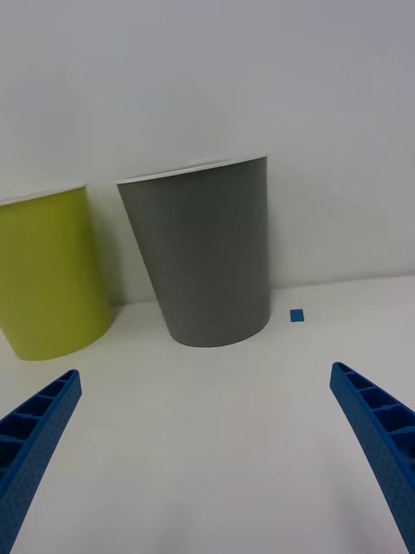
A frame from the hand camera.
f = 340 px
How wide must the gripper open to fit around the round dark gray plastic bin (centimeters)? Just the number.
16.0

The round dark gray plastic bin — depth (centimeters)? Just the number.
39.0

